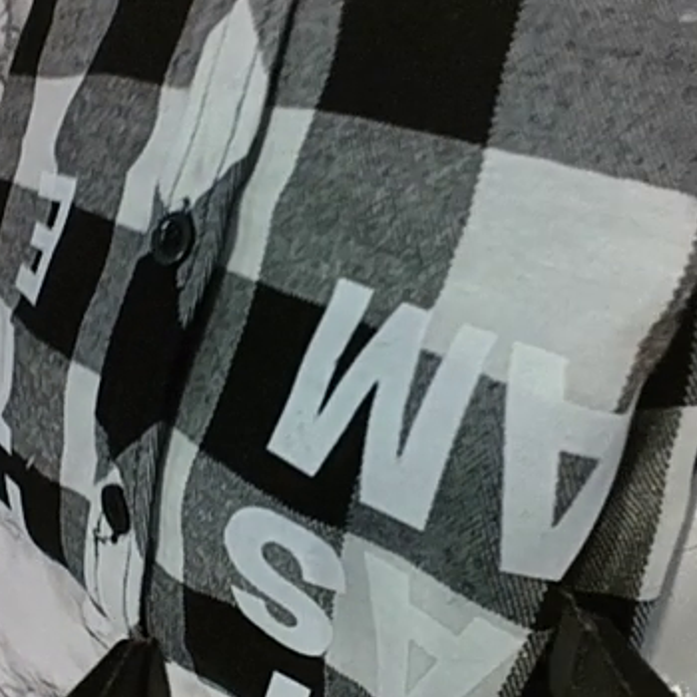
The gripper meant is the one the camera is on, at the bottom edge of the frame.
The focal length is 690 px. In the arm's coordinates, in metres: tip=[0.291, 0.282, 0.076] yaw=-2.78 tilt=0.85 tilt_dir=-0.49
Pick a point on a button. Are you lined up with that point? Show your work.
Button: pixel (176, 232)
Where the gripper would land if lowered vertically: (428, 633)
Error right in the image: about -0.053 m
Error up in the image: about 0.080 m
Image right, in the arm's axes = (cos(yaw), sin(yaw)) = (cos(-2.78), sin(-2.78)) = (-0.935, -0.354)
Image up, in the arm's axes = (-sin(yaw), cos(yaw)) = (0.354, -0.935)
Move = error right * image right + error up * image up = -0.053 * (-0.935, -0.354) + 0.080 * (0.354, -0.935) = (0.078, -0.056) m
New position = tip + move = (0.291, 0.282) + (0.078, -0.056) = (0.369, 0.226) m
Length of the move = sqrt(0.078^2 + (-0.056)^2) = 0.096 m
Lined up (within 0.02 m)? 0.096 >= 0.02, so no
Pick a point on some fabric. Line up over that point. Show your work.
Fabric: pixel (365, 339)
Where the gripper would land if lowered vertically: (428, 633)
Error right in the image: about -0.009 m
Error up in the image: about 0.054 m
Image right, in the arm's axes = (cos(yaw), sin(yaw)) = (cos(-2.78), sin(-2.78)) = (-0.935, -0.354)
Image up, in the arm's axes = (-sin(yaw), cos(yaw)) = (0.354, -0.935)
Move = error right * image right + error up * image up = -0.009 * (-0.935, -0.354) + 0.054 * (0.354, -0.935) = (0.028, -0.047) m
New position = tip + move = (0.291, 0.282) + (0.028, -0.047) = (0.319, 0.235) m
Length of the move = sqrt(0.028^2 + (-0.047)^2) = 0.055 m
Lined up already (within 0.02 m)? 0.055 >= 0.02, so no
